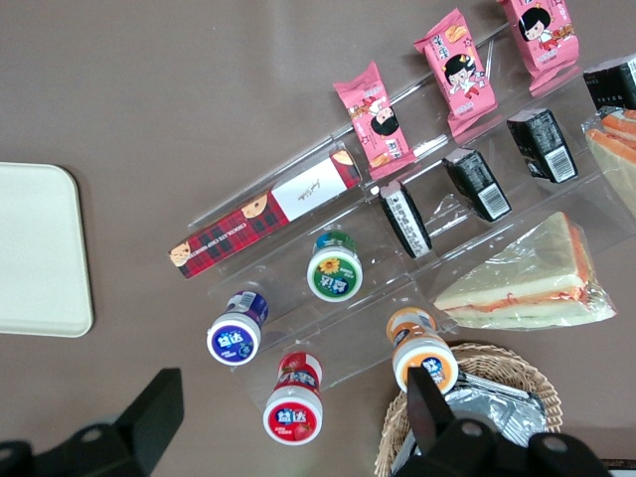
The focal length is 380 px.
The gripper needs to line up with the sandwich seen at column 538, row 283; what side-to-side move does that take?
Right 18.1 cm.
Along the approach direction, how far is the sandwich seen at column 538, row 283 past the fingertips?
15.1 cm.
